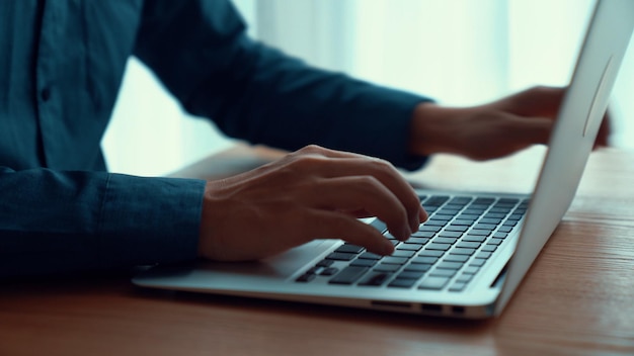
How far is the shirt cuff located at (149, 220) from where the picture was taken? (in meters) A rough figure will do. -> Around 0.89 meters.
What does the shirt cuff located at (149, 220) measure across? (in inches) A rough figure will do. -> My estimate is 3 inches.
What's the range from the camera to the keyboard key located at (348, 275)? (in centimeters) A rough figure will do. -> 84 centimeters, roughly.
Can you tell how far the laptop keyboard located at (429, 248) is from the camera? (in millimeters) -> 897 millimeters or so.
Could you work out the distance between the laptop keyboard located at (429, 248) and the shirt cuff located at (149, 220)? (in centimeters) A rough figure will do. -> About 20 centimeters, straight-line.
